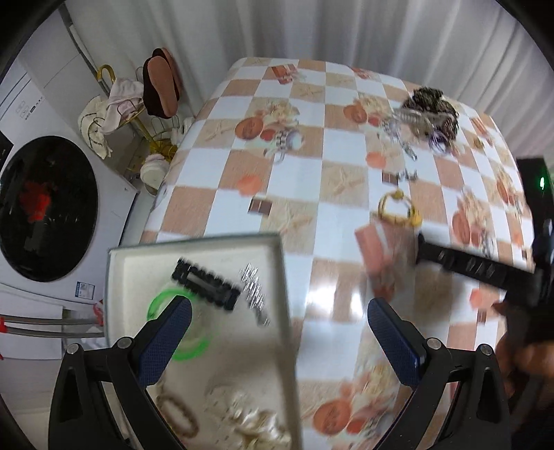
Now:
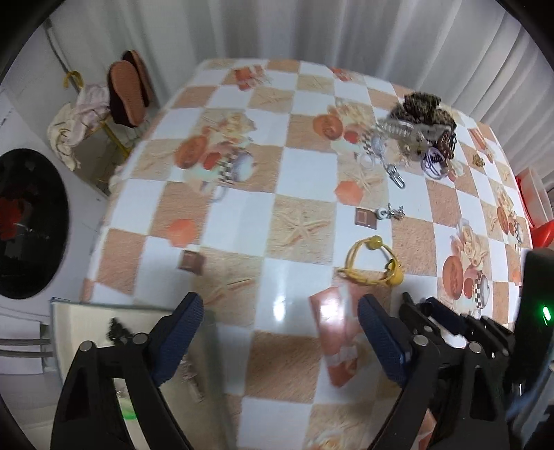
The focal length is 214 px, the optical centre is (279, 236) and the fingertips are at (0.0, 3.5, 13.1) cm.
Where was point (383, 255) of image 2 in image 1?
[405, 205]
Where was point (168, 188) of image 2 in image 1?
[232, 154]
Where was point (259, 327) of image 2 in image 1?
[318, 253]
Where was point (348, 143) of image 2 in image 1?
[372, 126]
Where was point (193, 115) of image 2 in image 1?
[243, 101]
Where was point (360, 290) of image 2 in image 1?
[391, 229]
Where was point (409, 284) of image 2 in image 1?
[427, 227]
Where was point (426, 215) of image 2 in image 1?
[435, 180]
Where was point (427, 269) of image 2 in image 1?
[439, 218]
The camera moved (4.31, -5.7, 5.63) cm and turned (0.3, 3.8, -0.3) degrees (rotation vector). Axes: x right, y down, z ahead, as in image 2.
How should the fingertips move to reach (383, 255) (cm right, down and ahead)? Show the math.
Match in image 1: (405, 205)
Lens distortion: too large to triangulate
Depth ≈ 19.3 cm
Right of the camera ≈ 10.3 cm
Down from the camera ≈ 1.9 cm
From the fingertips = (right, down, depth) - fingertips = (10.3, 1.9, 19.3) - (0.0, 3.5, 13.1) = (10.3, -1.6, 6.2) cm
Between the fingers? no
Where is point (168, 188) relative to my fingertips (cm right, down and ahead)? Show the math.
Match in image 1: (232, 154)
Lens distortion: too large to triangulate
Depth ≈ 20.9 cm
Right of the camera ≈ -12.3 cm
Down from the camera ≈ -5.3 cm
From the fingertips = (right, down, depth) - fingertips = (-12.3, -5.3, 20.9) - (0.0, 3.5, 13.1) = (-12.3, -8.8, 7.8) cm
Between the fingers? no
